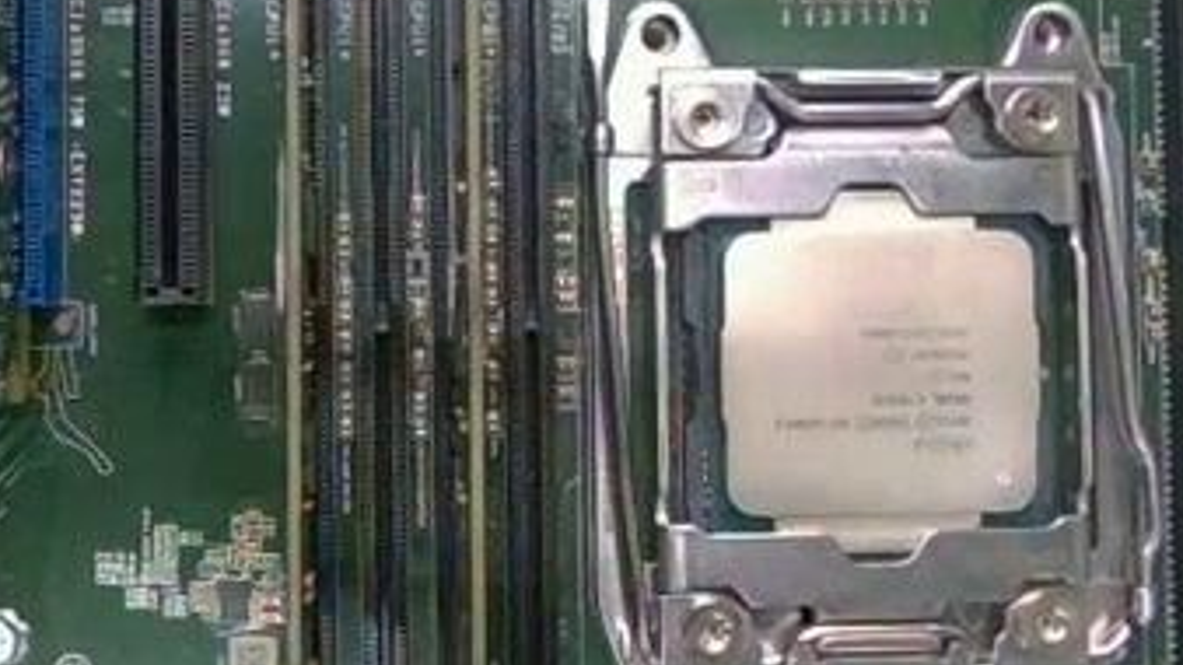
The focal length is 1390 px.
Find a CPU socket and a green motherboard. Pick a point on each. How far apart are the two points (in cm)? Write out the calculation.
CPU socket: at (873, 449), depth ~ 18.7 cm
Green motherboard: at (89, 327), depth ~ 19.3 cm
Difference across the image ~ 10.8 cm
Depth difference = 19.3 - 18.7 = 0.6 cm
Distance = sqrt(difference across the image**2 + depth difference**2) = sqrt(10.8**2 + 0.6**2) = 10.8 cm
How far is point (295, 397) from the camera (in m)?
0.179
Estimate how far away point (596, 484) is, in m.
0.192
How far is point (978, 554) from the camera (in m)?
0.188
